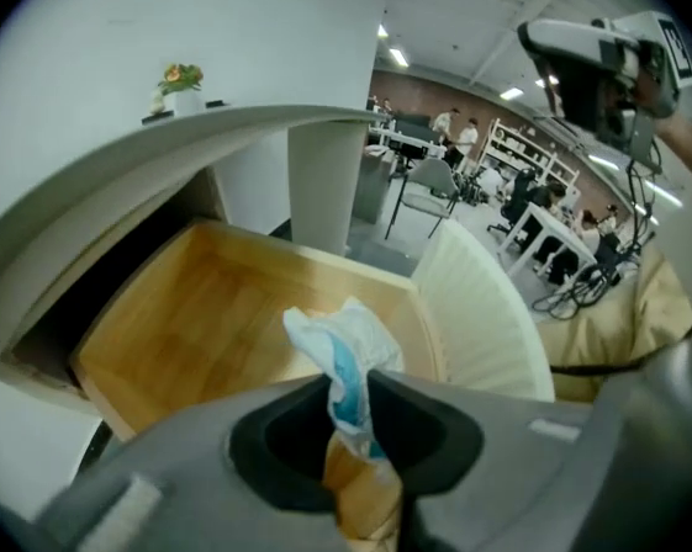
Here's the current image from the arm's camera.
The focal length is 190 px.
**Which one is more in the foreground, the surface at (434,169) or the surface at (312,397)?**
The surface at (312,397)

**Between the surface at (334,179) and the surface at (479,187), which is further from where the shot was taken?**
The surface at (479,187)

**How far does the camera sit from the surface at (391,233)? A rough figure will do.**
1.8 metres

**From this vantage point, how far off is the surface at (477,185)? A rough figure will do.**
2.5 metres

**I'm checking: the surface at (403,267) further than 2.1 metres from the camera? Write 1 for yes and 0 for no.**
0

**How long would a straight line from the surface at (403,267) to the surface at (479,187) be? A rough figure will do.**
2.4 metres

